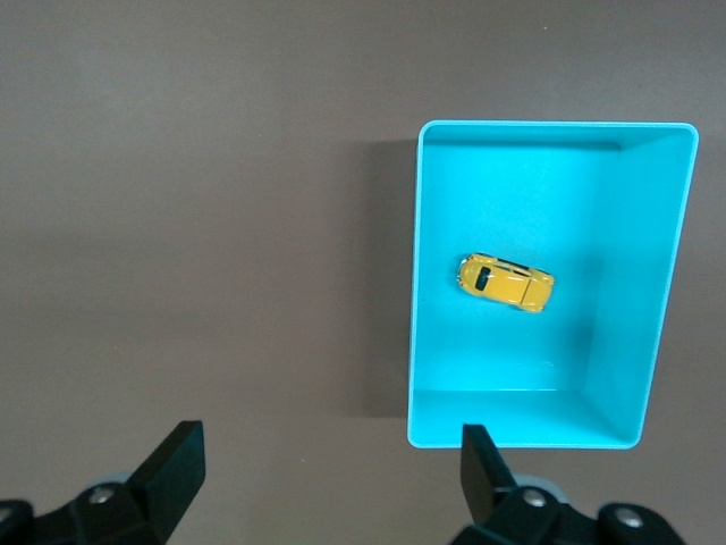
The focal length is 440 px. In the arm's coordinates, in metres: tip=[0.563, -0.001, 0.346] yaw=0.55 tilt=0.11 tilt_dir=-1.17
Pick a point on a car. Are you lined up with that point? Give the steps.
Car: at (503, 281)
Spot straight below the gripper: (358, 258)
Gap right in the picture ≈ 0.158 m
Gap up in the picture ≈ -0.020 m
Picture right, in the arm's axes = (cos(yaw), sin(yaw)) = (cos(0.55), sin(0.55)) = (0.853, 0.523)
Picture up, in the arm's axes = (-sin(yaw), cos(yaw)) = (-0.523, 0.853)
Move = gap right * picture right + gap up * picture up = 0.158 * (0.853, 0.523) + (-0.020) * (-0.523, 0.853) = (0.145, 0.066) m
Goal = tip + move = (0.563, -0.001) + (0.145, 0.066) = (0.708, 0.065) m
Distance to move = sqrt(0.145^2 + 0.066^2) = 0.159 m
Lined up (within 0.02 m)? 0.159 >= 0.02, so no
